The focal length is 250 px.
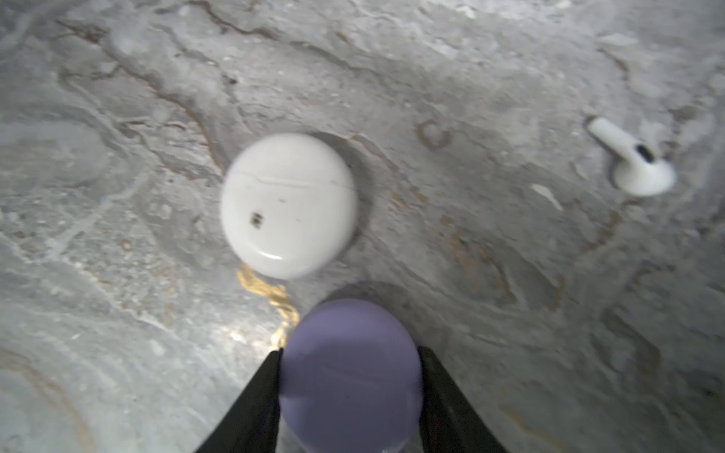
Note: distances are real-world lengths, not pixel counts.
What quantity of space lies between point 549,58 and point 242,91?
0.131m

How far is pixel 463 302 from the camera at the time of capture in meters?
0.099

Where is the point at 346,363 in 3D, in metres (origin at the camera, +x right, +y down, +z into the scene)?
(-0.001, 0.043, 0.080)

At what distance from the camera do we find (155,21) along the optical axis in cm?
11.6

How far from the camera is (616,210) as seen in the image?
0.100m

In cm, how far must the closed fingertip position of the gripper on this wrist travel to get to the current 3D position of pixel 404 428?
2.6

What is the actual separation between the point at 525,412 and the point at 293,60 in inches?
6.38

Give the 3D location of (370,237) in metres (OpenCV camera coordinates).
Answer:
(0.009, 0.007, 0.103)

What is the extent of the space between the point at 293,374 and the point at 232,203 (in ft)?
0.185

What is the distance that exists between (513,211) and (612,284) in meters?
0.044

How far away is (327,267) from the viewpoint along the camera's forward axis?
0.337ft

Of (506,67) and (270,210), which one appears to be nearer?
(270,210)

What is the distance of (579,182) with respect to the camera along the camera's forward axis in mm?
101

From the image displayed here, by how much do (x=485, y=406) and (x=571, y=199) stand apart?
0.271 feet

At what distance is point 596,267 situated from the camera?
0.321ft

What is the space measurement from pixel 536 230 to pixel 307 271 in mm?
90

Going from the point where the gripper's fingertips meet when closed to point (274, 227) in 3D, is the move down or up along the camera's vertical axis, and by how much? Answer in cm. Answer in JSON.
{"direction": "up", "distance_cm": 4.8}

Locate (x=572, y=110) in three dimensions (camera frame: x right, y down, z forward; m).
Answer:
(0.092, -0.042, 0.104)

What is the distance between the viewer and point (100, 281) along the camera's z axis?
0.106m

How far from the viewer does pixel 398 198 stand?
10.4 centimetres

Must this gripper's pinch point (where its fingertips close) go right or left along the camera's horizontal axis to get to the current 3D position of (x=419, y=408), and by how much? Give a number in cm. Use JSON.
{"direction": "right", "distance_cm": 2.4}

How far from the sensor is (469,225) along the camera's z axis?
0.333 feet

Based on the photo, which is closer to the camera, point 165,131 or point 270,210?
point 270,210

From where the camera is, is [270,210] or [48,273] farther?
[48,273]

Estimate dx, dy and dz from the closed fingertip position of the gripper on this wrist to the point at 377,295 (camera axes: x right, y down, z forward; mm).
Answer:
(12, -22, 7)
